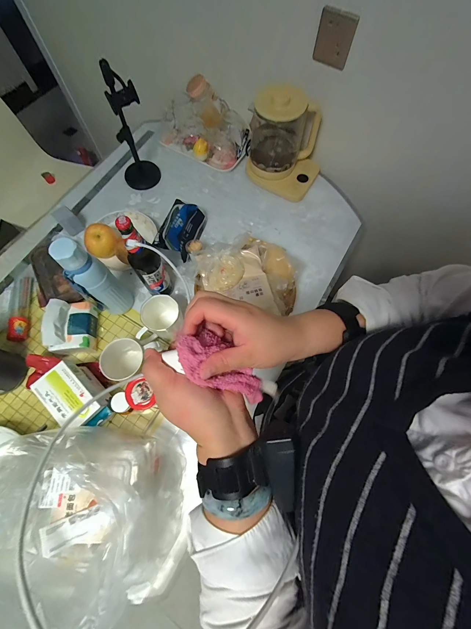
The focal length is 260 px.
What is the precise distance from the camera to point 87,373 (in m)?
0.581

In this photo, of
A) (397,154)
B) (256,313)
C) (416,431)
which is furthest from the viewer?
(397,154)

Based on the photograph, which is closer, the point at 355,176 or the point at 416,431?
the point at 416,431

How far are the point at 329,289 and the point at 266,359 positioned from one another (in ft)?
1.739

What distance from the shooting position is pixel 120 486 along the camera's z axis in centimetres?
41.1

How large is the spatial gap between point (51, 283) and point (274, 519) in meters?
0.732

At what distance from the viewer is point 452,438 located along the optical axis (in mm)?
173

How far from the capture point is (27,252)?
74.8 cm

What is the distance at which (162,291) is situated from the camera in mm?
664

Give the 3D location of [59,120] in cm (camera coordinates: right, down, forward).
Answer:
(-113.0, -124.0, 165.4)

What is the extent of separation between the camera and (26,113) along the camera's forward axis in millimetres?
1572

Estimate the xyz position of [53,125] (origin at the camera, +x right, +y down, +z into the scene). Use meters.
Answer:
(-1.176, -1.224, 1.670)

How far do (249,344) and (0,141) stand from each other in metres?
1.477

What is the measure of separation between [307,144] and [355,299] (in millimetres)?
676

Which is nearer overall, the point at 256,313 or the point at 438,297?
the point at 256,313

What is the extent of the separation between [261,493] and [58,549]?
1.466ft

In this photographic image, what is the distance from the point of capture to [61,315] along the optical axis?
23.64 inches

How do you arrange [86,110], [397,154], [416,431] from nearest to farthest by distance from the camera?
1. [416,431]
2. [397,154]
3. [86,110]

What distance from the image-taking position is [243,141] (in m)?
0.825

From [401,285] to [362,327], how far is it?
9.0 centimetres

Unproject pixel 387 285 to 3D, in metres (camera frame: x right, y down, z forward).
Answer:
(0.197, -0.037, 0.335)

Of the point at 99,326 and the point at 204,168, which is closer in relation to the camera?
the point at 99,326

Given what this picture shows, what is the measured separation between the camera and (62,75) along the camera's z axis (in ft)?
3.675
